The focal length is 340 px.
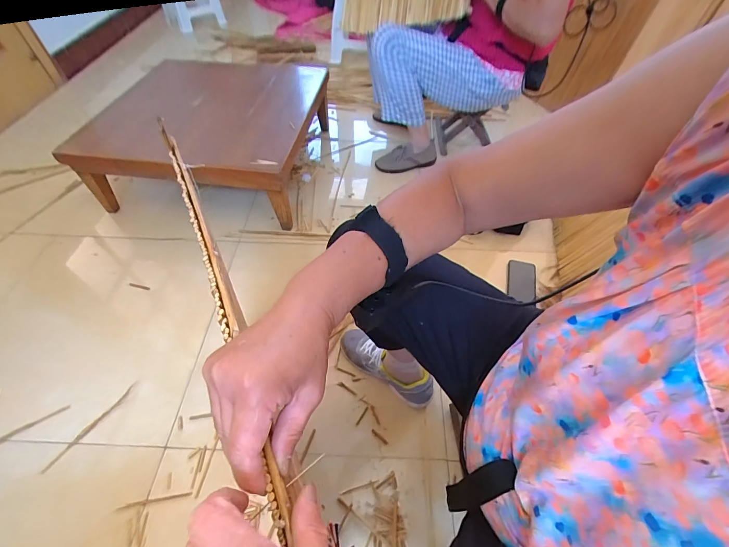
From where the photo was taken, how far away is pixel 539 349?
0.976 ft

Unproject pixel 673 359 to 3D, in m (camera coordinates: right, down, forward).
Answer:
(0.169, 0.047, 0.187)

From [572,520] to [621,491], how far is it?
0.200 feet

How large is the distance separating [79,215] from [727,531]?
1.546 m

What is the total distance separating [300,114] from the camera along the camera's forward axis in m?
1.395

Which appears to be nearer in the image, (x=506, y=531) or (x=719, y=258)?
(x=719, y=258)

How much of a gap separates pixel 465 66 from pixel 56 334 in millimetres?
1467

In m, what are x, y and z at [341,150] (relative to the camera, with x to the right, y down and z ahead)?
(-0.099, -0.524, 1.442)

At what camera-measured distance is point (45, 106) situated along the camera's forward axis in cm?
136.6

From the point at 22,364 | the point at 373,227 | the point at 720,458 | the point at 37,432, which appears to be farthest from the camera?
the point at 22,364

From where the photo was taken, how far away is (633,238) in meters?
0.239

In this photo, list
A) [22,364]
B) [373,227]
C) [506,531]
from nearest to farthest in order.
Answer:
[373,227]
[506,531]
[22,364]

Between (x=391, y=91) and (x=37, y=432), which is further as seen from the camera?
(x=391, y=91)

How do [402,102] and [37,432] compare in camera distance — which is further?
[402,102]

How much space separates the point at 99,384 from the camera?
0.786 meters

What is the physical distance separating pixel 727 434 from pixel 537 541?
193mm

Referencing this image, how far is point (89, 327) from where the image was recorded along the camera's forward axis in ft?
2.923

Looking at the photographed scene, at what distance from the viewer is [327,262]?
284mm

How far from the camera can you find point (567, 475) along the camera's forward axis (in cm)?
25.5

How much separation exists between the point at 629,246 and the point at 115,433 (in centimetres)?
93.8

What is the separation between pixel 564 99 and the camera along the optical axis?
1607 mm

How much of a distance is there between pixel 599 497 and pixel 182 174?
518 millimetres

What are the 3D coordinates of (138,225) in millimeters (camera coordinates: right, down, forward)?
(-774, -166, 1162)
